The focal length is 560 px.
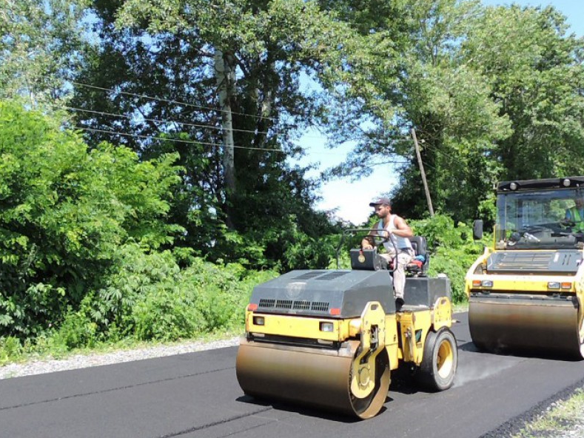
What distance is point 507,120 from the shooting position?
25182 millimetres

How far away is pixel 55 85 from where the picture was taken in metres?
19.0

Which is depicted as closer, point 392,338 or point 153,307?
point 392,338

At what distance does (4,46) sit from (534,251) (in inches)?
727

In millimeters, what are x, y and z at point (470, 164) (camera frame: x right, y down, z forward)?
(9319, -2839, 28819)

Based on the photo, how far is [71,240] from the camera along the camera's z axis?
348 inches

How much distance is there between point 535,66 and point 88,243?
91.6ft

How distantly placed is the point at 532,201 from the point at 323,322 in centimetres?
562

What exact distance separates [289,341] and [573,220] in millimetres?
5751

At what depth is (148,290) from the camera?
10.3 meters

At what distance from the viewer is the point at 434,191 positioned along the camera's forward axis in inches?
1073

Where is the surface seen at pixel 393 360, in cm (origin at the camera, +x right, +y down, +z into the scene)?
(102, 143, 556)

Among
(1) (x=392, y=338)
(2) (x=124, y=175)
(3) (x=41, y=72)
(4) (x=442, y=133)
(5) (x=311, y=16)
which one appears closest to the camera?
(1) (x=392, y=338)

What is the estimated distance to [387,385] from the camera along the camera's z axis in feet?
17.8

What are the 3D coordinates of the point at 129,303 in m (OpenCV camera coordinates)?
(-2.84, 1.49, 9.79)

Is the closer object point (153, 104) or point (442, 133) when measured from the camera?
point (153, 104)

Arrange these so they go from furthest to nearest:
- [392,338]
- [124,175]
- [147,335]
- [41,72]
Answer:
[41,72], [124,175], [147,335], [392,338]

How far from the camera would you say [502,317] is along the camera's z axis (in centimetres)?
802

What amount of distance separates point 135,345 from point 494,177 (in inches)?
938

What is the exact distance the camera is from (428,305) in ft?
20.4

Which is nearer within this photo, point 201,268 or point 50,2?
point 201,268

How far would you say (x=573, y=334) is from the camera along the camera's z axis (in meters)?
7.50

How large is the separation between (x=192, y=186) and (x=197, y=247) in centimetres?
187
